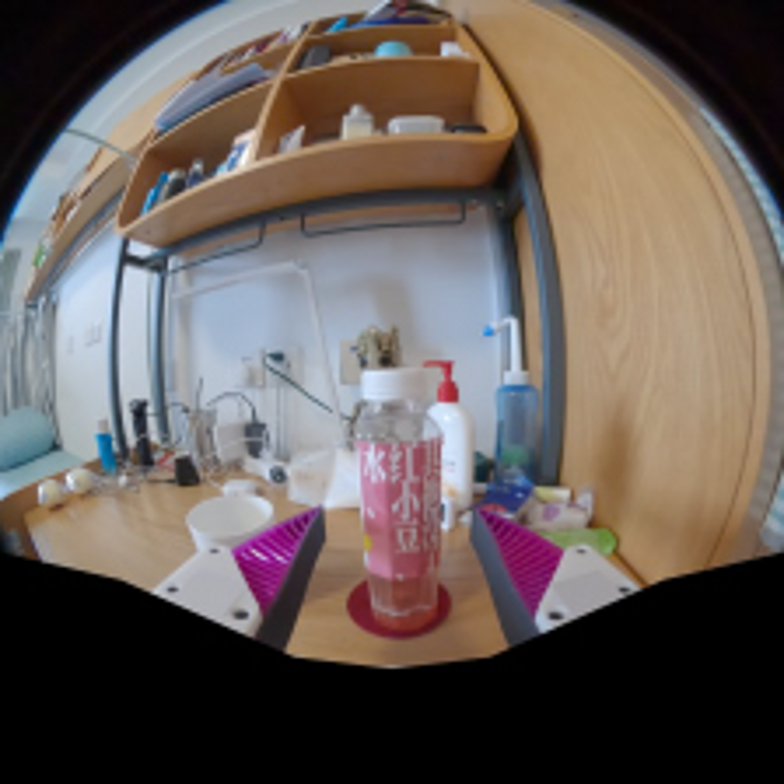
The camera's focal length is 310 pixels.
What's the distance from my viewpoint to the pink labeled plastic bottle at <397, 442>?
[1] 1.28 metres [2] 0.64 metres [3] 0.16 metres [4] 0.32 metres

[3]

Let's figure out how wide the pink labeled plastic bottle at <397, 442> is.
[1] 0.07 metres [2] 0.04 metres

[2]

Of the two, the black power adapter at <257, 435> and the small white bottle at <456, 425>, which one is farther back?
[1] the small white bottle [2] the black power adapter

[2]

